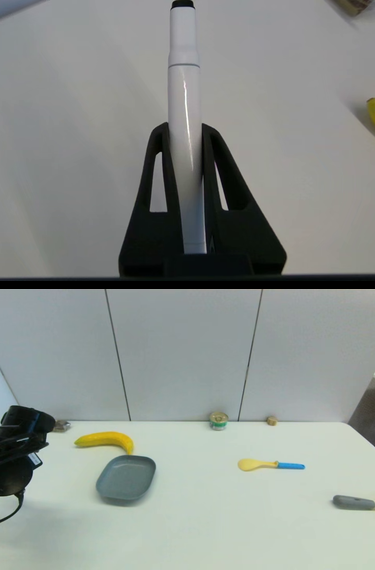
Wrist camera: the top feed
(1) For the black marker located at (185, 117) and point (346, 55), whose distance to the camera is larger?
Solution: Point (346, 55) is the more distant one.
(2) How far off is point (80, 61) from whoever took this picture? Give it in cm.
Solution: Looks like 23 cm.
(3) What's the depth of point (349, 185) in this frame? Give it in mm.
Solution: Looks like 228 mm.
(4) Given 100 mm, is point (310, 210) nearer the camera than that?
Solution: No
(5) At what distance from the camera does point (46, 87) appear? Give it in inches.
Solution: Looks like 9 in.
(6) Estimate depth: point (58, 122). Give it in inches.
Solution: Its depth is about 8 in.
